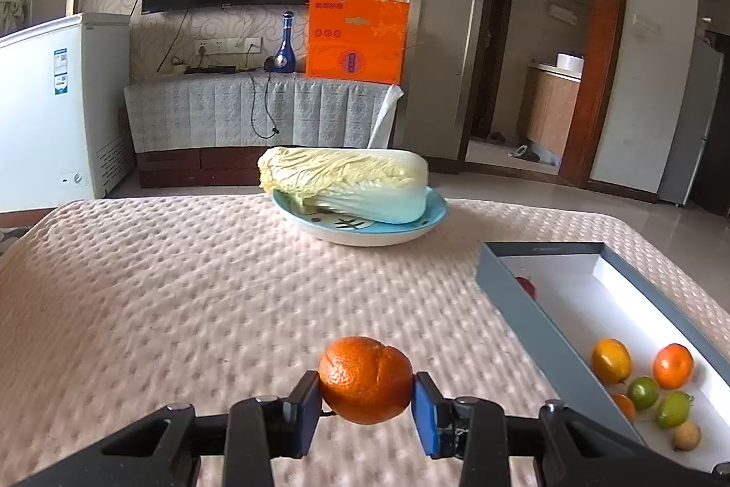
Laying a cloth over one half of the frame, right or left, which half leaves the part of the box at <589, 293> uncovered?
left

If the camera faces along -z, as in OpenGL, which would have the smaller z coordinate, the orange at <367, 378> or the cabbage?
the cabbage

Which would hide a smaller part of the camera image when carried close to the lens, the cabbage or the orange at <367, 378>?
the orange

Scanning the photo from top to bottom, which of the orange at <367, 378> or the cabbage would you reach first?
the cabbage

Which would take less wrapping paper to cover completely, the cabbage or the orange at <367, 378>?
the orange

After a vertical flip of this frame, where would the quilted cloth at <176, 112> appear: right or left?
left

